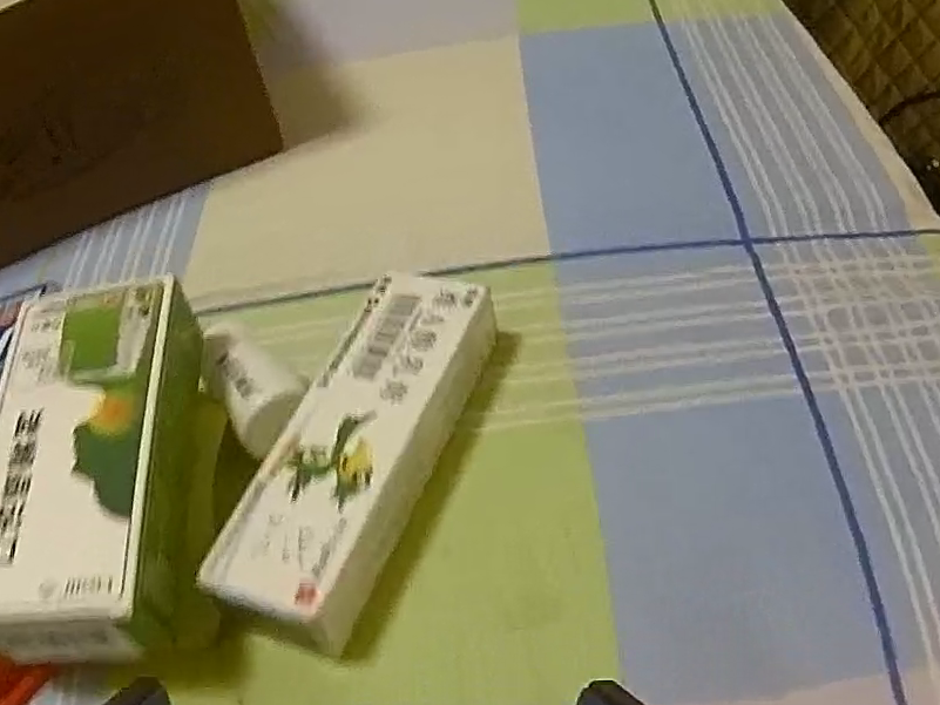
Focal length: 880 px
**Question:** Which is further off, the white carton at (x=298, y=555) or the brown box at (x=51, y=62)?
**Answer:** the brown box

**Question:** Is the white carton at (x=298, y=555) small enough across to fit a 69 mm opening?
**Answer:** yep

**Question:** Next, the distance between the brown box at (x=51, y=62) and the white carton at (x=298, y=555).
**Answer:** 23.5 cm

